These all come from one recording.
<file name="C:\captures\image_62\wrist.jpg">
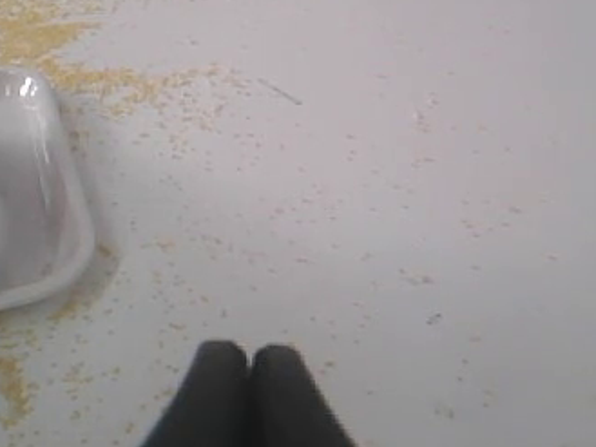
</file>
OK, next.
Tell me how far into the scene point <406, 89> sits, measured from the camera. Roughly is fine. 49 centimetres or so.
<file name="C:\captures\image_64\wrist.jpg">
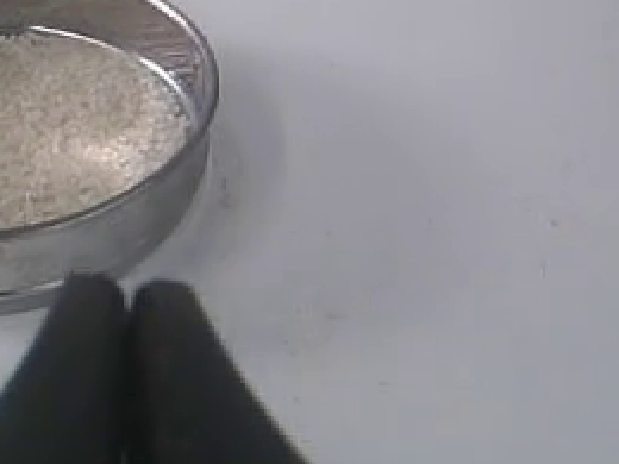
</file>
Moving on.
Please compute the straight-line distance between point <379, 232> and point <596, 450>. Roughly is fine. It's about 12 centimetres.
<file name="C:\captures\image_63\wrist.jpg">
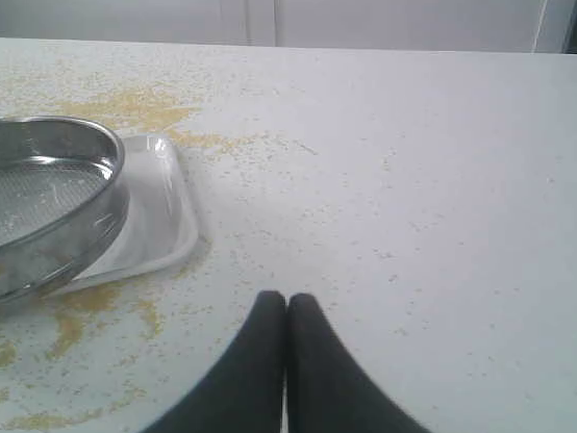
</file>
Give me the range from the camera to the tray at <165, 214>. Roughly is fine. Roughly 41 centimetres from the viewpoint.
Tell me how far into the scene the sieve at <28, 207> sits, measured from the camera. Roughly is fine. The camera is 42 centimetres from the sieve at <28, 207>.
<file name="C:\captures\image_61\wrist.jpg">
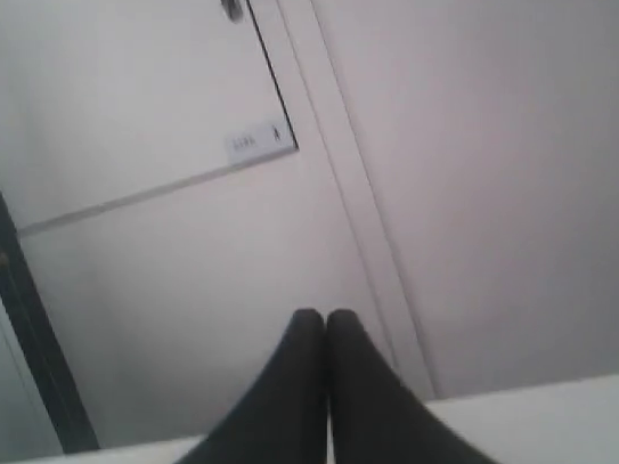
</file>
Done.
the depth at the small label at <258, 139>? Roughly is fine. Close to 101 centimetres.
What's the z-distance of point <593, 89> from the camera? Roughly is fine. Looks like 92 centimetres.
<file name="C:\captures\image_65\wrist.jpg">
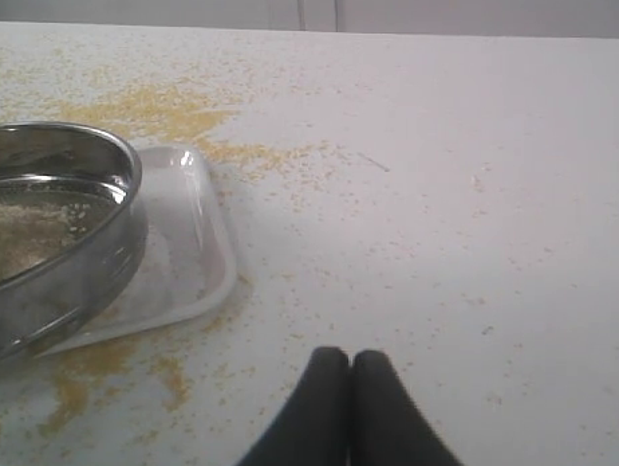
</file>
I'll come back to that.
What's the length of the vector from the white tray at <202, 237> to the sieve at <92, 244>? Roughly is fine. Somewhere around 10 centimetres.
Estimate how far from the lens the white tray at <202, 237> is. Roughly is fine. 43 centimetres, roughly.
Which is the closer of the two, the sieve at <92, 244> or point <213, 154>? Closer: the sieve at <92, 244>
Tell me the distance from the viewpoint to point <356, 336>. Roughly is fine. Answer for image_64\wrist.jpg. About 48 centimetres.
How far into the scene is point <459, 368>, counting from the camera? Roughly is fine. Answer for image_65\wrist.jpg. Depth: 33 centimetres.
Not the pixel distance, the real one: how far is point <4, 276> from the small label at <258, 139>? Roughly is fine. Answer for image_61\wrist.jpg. 55 centimetres or so.
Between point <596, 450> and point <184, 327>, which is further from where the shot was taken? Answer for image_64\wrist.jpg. I'd go with point <596, 450>.
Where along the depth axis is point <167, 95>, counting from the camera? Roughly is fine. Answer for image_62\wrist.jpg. Close to 49 centimetres.
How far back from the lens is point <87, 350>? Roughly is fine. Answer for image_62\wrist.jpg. Somewhere near 34 centimetres.
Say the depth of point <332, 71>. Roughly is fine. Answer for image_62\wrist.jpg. That's 51 centimetres.
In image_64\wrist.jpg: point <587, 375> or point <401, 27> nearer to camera Point <587, 375> sits closer.
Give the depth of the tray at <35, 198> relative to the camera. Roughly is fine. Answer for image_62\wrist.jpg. Roughly 42 centimetres from the viewpoint.
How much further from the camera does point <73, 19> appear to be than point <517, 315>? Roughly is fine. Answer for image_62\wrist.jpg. About 20 centimetres further away.
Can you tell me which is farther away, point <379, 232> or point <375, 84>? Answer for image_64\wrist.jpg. That's point <375, 84>.
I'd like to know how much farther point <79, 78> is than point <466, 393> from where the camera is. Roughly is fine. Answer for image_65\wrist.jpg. 33 centimetres, approximately.
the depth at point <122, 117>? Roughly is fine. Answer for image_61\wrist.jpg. It's 104 centimetres away.
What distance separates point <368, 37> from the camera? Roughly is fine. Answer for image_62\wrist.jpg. Roughly 54 centimetres from the viewpoint.
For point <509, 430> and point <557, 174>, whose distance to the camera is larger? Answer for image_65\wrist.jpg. Probably point <557, 174>.
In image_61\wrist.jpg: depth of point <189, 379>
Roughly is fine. Estimated at 118 centimetres.
